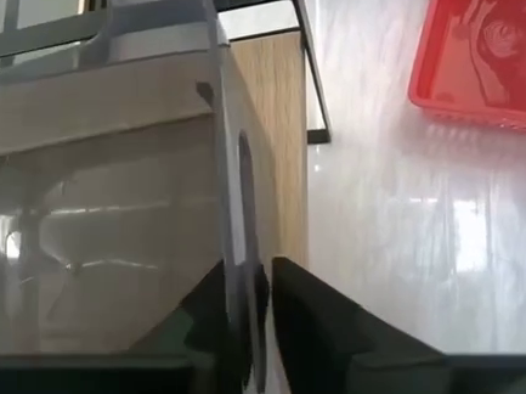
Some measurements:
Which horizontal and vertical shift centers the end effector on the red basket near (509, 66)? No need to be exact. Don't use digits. one hundred ninety millimetres to the right, fifty-three millimetres up
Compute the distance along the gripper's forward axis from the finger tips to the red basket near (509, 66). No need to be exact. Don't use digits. one hundred ninety millimetres
